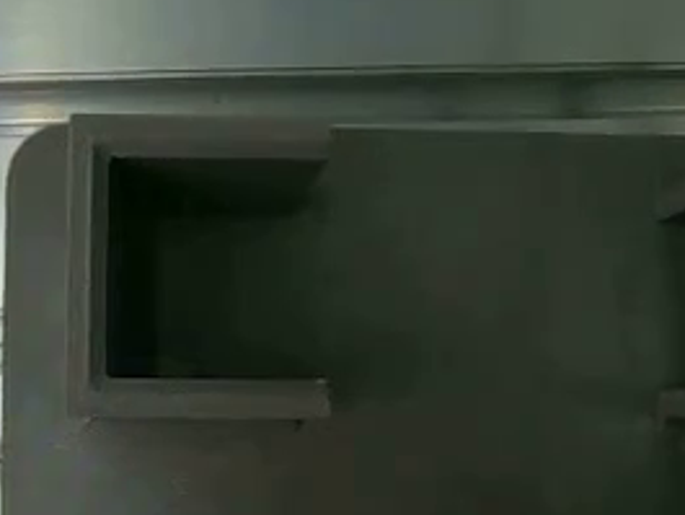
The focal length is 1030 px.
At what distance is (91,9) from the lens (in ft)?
0.576

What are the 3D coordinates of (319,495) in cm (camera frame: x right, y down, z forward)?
(-0.4, 3.8, 16.4)

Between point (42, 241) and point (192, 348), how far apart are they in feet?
0.098

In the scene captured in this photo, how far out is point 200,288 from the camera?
166mm

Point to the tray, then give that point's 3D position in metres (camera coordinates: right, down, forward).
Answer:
(567, 490), at (0.036, 0.038, 0.170)

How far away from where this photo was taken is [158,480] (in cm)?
16.0

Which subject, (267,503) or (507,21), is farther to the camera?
(507,21)

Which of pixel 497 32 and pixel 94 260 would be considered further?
pixel 497 32

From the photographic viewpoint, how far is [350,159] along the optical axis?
17.2 centimetres

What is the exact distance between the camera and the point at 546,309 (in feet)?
0.568

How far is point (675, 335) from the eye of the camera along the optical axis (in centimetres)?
17.6

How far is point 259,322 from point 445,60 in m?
0.057

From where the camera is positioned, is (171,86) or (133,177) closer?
(133,177)

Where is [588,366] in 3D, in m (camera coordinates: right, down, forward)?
(0.040, 0.018, 0.173)

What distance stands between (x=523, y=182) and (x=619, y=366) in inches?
1.34

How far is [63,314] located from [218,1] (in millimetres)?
60

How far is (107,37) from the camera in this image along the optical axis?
17.5 cm

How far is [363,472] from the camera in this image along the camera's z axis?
165mm
